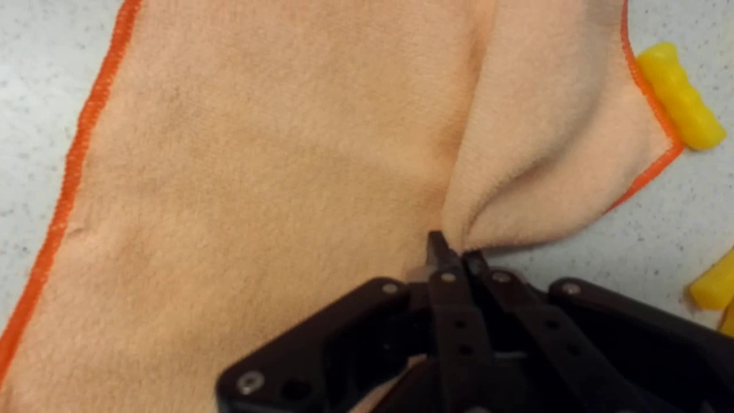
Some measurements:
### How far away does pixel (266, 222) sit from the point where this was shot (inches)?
6.3

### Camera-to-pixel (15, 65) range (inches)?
5.7

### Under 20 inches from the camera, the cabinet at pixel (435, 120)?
not in view

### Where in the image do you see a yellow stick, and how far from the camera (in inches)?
(679, 97), 7.3 inches

